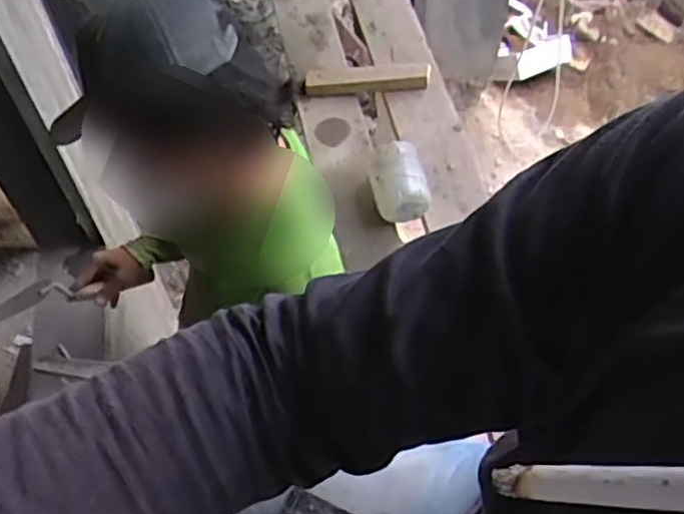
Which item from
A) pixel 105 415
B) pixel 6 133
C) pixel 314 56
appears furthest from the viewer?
pixel 314 56

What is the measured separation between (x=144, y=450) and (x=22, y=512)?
0.050m

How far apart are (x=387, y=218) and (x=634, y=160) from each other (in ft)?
2.744

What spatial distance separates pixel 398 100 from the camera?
123.4 centimetres

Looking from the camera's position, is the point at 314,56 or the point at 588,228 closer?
the point at 588,228

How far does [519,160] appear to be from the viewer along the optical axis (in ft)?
9.169

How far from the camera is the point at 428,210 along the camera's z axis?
109.1 centimetres

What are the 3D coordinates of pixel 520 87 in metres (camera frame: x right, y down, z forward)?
(0.726, -0.690, 2.827)

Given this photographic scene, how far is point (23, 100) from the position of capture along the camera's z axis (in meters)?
1.109

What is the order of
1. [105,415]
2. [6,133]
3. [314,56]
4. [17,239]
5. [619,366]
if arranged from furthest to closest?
[17,239] > [314,56] > [6,133] > [105,415] > [619,366]

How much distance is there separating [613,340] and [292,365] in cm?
13.6

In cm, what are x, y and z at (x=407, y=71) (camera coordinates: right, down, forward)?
(11.7, -33.3, 124.4)

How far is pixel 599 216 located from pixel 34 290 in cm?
113.2

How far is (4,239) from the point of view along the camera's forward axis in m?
2.287

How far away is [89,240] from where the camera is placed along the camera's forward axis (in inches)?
57.14

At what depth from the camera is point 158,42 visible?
76.1cm

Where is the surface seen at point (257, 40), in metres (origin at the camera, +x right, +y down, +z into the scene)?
(-0.345, -0.888, 2.844)

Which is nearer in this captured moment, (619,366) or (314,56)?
(619,366)

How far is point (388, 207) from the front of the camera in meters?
1.071

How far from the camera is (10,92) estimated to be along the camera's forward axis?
1096mm

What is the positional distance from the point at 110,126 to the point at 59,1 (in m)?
1.395

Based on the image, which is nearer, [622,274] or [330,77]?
[622,274]

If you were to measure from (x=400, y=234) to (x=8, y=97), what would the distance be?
0.663 m
